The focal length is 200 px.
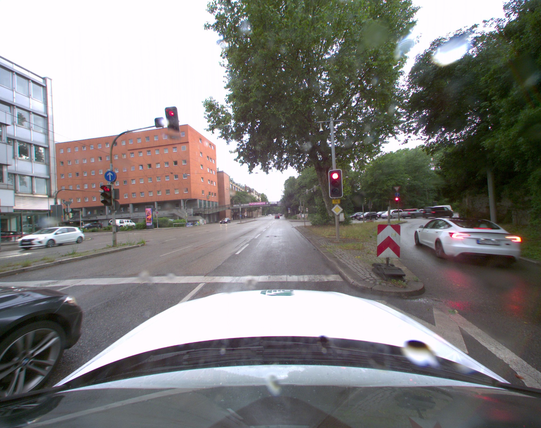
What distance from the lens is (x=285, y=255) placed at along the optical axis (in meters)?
7.60

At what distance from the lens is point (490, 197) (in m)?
15.4

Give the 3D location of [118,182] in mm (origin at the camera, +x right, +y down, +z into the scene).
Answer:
(-46256, -8903, 60137)

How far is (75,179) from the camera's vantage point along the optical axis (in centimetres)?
6271

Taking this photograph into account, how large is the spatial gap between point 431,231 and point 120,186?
73896 millimetres

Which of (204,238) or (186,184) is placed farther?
(186,184)

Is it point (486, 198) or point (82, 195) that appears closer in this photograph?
point (486, 198)

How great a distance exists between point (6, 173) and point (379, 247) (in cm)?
2904

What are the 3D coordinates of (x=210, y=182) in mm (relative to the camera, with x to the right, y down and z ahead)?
(-21448, -9993, 68244)

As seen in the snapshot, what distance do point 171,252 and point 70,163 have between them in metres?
81.5

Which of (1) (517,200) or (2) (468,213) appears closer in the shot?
(1) (517,200)

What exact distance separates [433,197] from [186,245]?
74.6m

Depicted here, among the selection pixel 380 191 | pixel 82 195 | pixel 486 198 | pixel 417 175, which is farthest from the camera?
pixel 82 195

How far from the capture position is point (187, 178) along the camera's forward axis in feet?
185

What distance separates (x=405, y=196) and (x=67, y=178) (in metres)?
103

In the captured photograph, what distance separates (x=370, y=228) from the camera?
16.8 m

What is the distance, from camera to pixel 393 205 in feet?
196

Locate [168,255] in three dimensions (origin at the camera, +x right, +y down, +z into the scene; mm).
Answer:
(-4386, 1731, 8387)

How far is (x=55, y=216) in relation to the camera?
1907 centimetres

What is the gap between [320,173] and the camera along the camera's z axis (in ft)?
74.8

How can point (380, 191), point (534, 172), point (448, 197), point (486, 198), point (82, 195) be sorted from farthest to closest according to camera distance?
point (82, 195)
point (380, 191)
point (448, 197)
point (486, 198)
point (534, 172)

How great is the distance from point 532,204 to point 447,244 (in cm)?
765

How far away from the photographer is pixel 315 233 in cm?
1337
